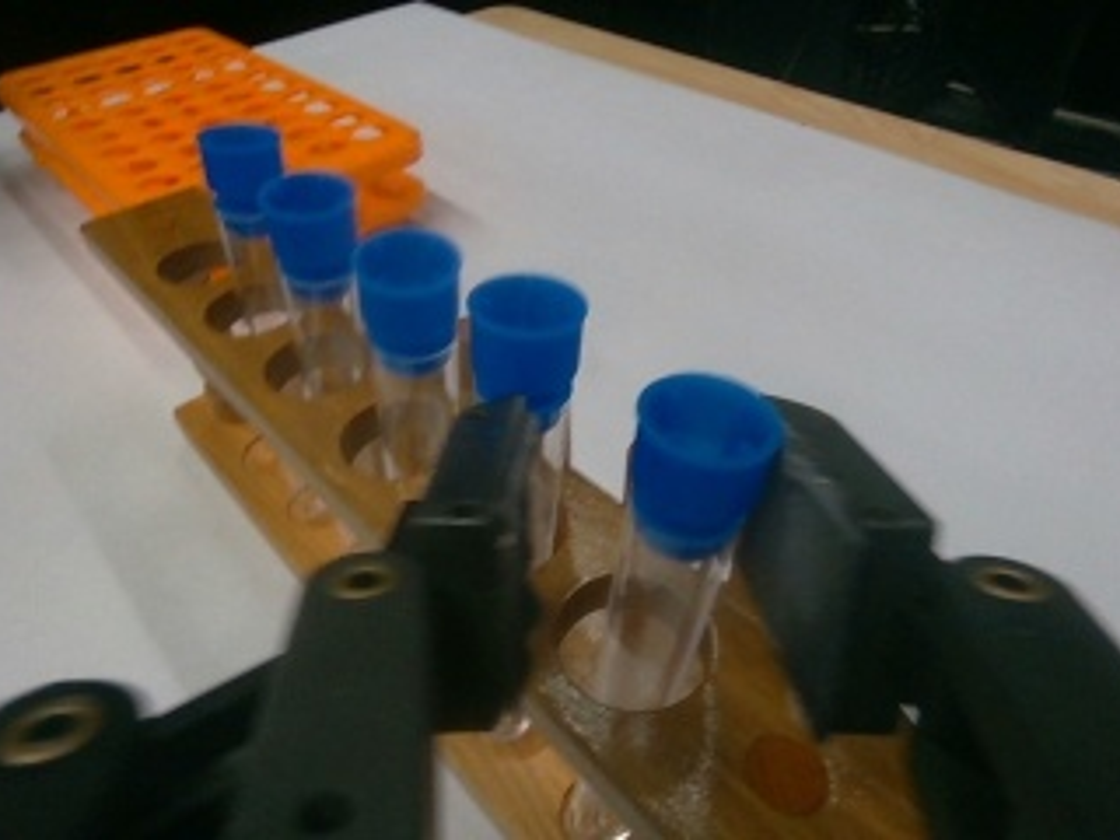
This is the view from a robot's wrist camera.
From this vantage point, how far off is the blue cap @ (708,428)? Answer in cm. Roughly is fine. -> 8 centimeters.
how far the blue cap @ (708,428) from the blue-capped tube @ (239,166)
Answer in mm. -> 115 millimeters.
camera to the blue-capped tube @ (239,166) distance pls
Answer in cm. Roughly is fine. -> 15 centimeters.
